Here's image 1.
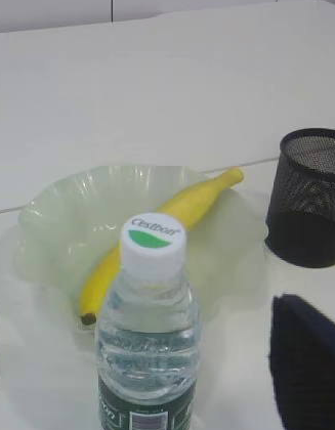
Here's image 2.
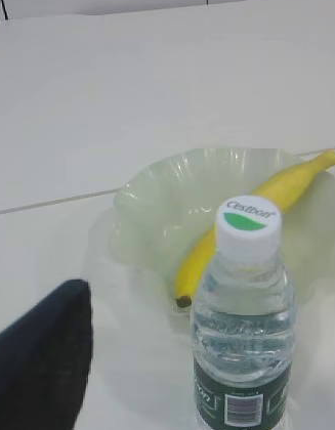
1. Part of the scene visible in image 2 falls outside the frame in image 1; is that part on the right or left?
Left
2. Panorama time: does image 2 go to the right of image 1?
No
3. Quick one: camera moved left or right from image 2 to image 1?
Right
